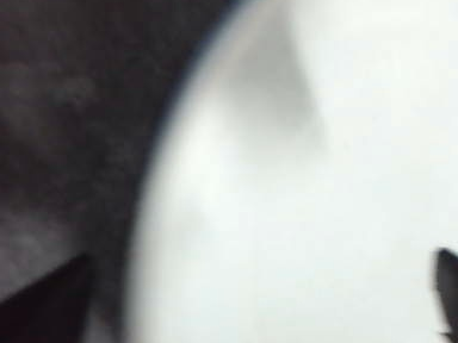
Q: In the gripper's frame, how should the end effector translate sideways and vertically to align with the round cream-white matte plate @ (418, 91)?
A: 5cm right, 2cm up
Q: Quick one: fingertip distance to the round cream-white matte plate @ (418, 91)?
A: about 9cm
